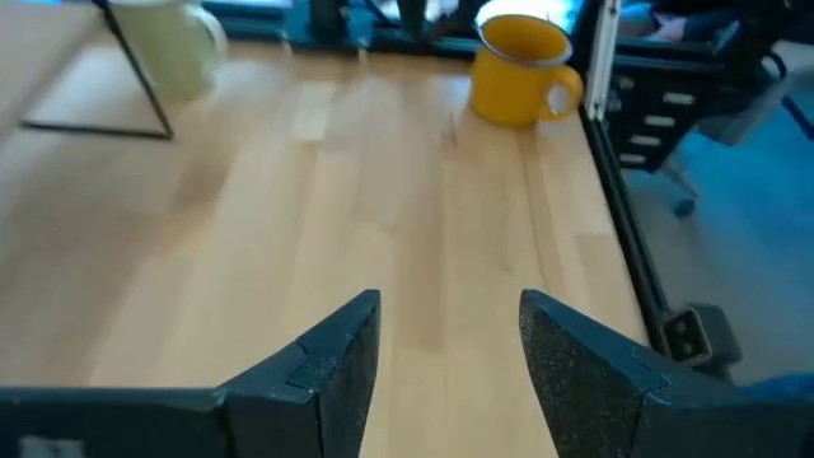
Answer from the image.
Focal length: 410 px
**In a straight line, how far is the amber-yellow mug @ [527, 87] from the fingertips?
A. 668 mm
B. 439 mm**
B

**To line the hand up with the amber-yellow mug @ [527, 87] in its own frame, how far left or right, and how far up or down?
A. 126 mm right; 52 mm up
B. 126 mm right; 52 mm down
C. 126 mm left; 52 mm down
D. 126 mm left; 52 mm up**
A

